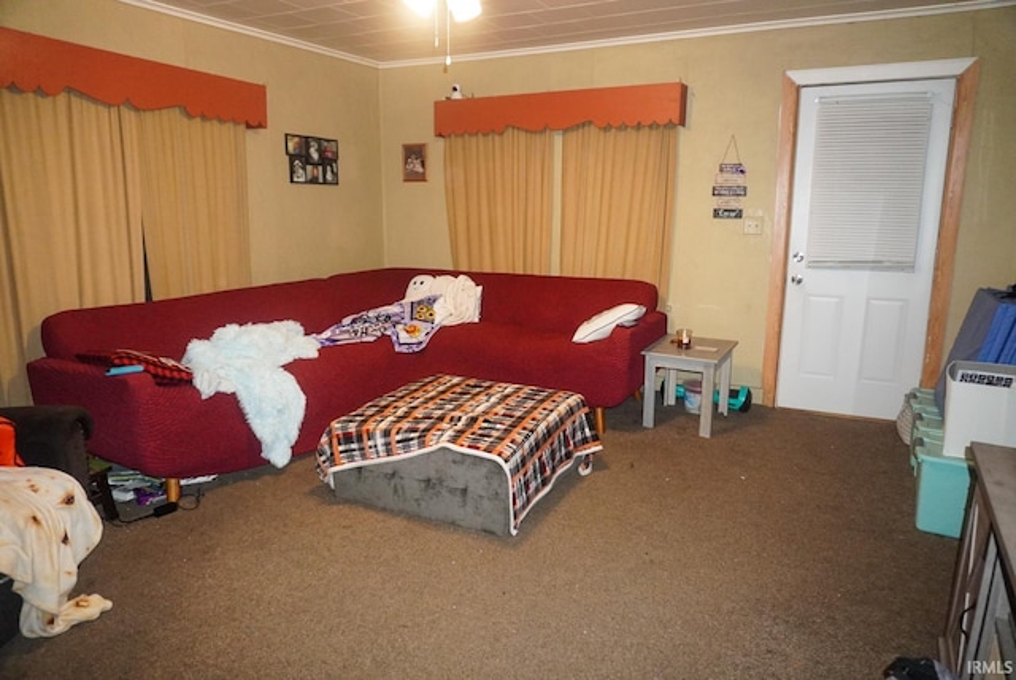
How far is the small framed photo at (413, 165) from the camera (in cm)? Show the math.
Edge pixels: (414, 143), (414, 182)
Actual size ≈ 31.2 cm
Size in the image = 182 - 143 = 39 px
Focal length ≈ 650 px
Depth = focal length × actual size / size in the image = 650 × 31.2 / 39 = 520.0 cm
